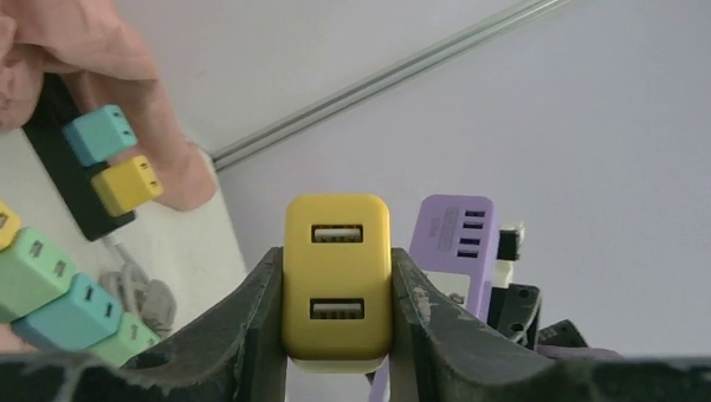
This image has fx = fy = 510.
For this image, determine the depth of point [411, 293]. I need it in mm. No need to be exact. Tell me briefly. I'd estimate 108 millimeters.
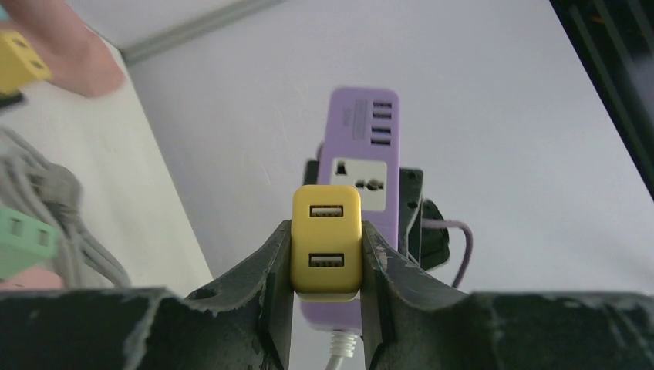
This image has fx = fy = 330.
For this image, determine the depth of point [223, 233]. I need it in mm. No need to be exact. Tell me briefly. I'd estimate 718 millimeters.
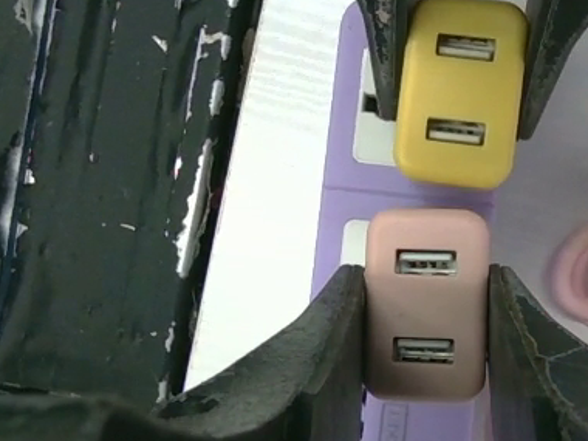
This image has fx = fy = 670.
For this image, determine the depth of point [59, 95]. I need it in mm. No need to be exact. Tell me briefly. I'd estimate 240 millimeters.
